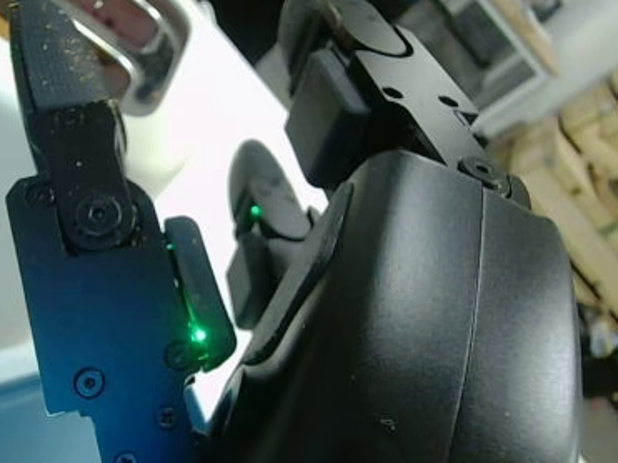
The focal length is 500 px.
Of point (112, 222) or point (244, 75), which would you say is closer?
point (112, 222)

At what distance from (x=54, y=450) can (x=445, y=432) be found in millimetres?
228

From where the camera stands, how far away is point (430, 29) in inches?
126.20

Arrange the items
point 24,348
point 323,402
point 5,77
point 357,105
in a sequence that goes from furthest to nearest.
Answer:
point 24,348 → point 5,77 → point 357,105 → point 323,402

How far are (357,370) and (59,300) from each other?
4.4cm

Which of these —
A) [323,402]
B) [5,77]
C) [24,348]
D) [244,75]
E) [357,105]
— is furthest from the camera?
[244,75]

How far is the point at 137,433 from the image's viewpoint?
0.222 ft

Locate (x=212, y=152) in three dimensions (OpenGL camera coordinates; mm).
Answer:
(-88, 73, -458)

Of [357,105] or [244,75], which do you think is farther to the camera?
[244,75]

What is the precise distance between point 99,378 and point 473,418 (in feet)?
0.168

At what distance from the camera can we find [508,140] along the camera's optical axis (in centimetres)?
344.3

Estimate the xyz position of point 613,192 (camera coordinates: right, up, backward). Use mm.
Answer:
(1671, 206, -3127)

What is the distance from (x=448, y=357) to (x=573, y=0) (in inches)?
148.05

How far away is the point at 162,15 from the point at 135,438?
18.5cm

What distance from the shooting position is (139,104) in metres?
0.162

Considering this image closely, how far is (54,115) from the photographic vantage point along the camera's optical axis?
78 mm

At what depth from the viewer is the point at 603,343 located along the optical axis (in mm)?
3205

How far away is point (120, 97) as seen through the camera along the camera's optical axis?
16.4 cm

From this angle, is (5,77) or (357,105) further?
(5,77)

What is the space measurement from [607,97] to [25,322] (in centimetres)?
342.2

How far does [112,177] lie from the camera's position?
0.076 meters

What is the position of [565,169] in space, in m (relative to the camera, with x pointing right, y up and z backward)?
(1.373, 0.329, -3.033)

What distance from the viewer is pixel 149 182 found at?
0.501 feet
